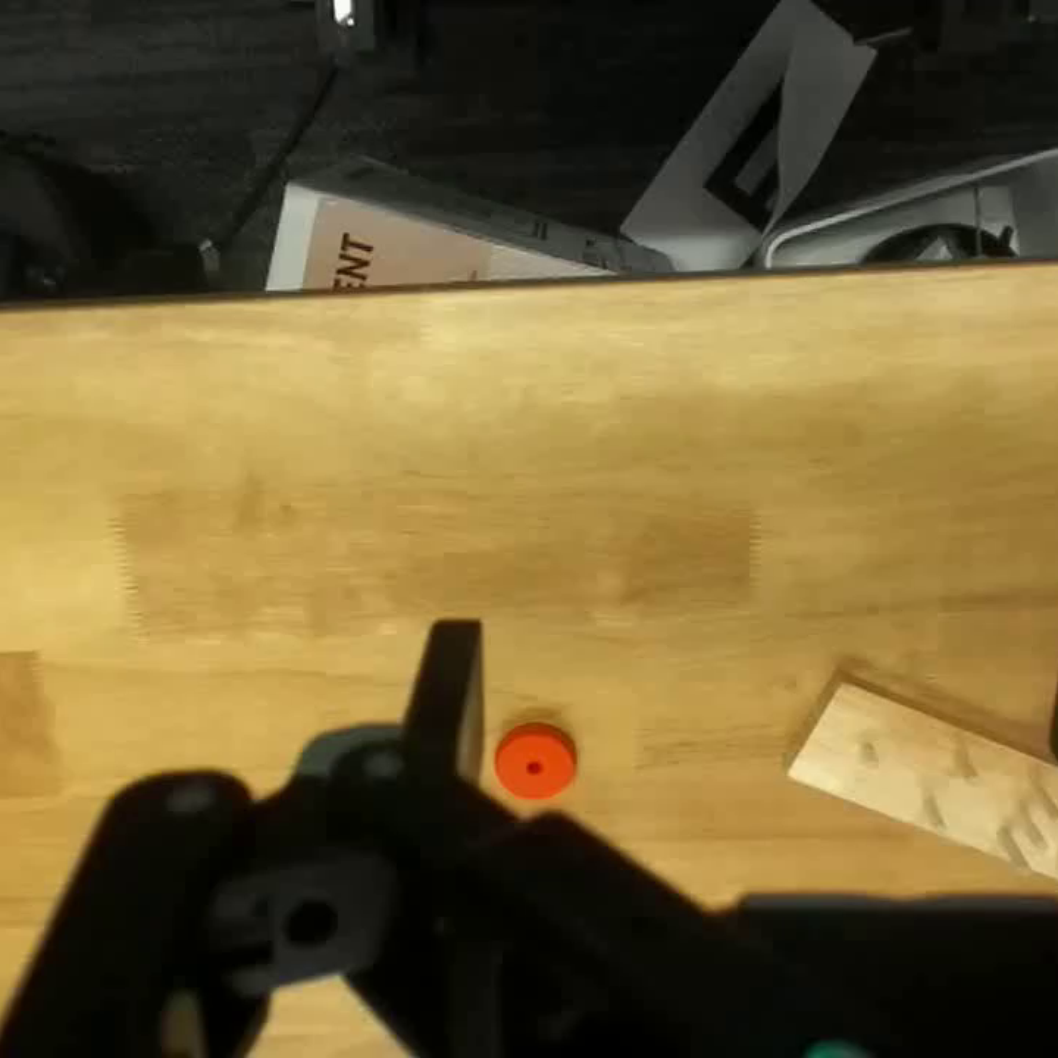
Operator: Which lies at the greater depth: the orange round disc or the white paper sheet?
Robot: the white paper sheet
